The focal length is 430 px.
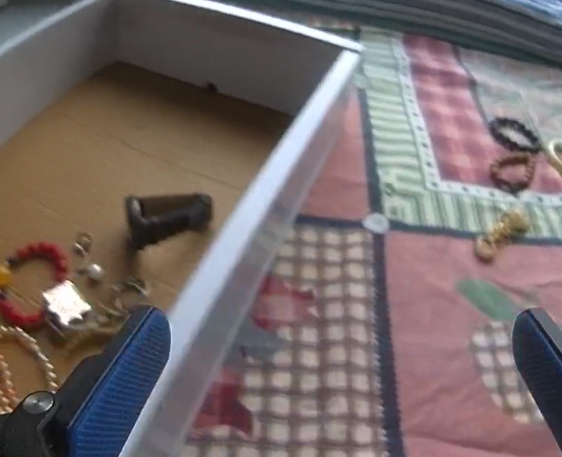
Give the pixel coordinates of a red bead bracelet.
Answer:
(36, 265)

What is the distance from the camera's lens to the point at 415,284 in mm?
338

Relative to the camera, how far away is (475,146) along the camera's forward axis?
474 mm

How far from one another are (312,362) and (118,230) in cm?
18.2

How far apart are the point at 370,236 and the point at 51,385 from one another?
0.899 feet

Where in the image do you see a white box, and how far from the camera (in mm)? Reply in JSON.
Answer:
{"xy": [271, 208], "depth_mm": 255}

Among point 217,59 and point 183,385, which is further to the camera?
point 217,59

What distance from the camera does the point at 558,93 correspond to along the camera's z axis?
60.3 centimetres

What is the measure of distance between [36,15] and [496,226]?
0.77 m

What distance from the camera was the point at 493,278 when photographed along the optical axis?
34.9cm

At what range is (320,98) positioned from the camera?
0.32 meters

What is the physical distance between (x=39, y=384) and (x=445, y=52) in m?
0.69

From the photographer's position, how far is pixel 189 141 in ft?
1.37

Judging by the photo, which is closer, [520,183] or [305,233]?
[305,233]

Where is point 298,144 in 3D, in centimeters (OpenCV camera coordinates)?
(1.1, -5.5, 28.2)

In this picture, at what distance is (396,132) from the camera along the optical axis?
470mm

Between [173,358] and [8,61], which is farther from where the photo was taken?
[8,61]

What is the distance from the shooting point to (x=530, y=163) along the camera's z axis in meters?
0.45

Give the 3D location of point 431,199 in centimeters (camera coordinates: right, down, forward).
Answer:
(14.5, -2.7, 40.4)

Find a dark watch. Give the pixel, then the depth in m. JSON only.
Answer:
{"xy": [166, 216], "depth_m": 0.310}

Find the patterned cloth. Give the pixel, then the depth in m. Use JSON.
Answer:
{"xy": [413, 357], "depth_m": 0.295}
